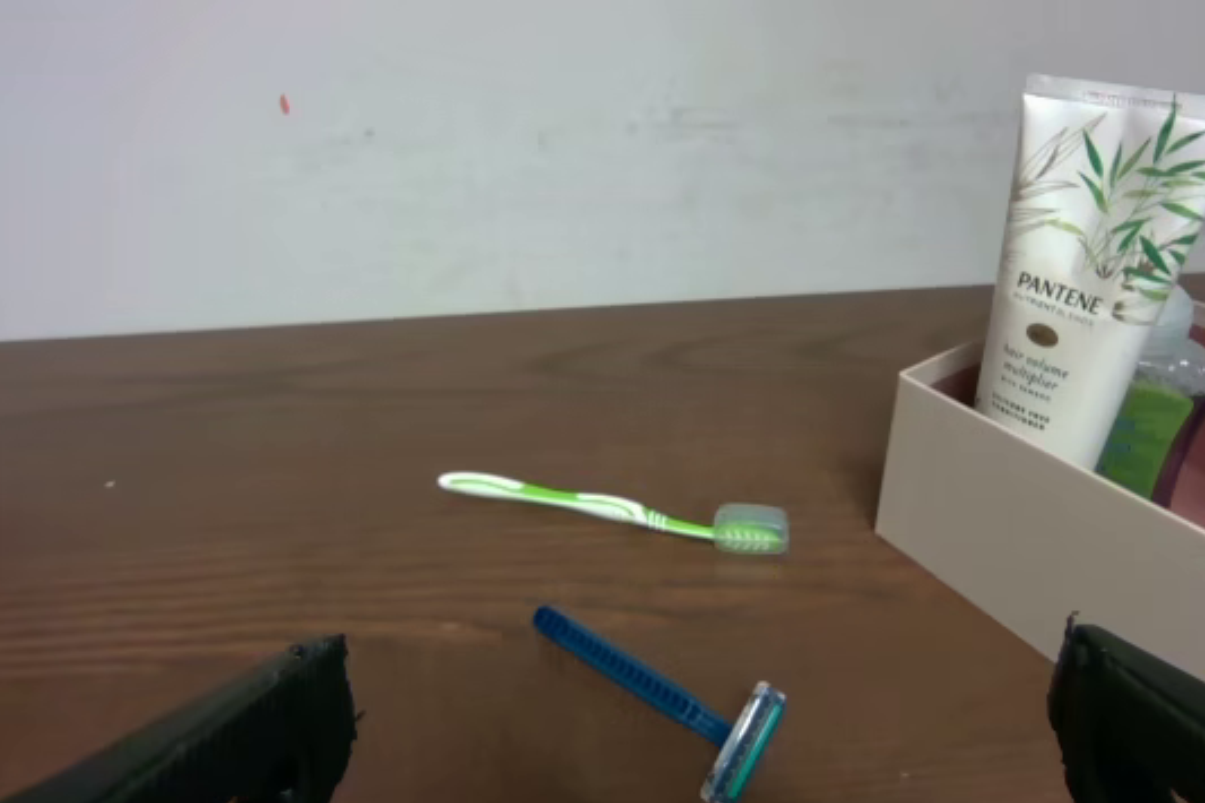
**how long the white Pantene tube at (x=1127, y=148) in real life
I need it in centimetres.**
13 cm

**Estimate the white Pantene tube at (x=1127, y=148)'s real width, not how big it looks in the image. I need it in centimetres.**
6 cm

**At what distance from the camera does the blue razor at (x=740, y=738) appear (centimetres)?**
26 cm

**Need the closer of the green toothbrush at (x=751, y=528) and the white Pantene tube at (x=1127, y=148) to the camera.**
The white Pantene tube

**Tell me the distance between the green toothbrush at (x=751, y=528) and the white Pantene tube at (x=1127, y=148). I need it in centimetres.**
22 cm

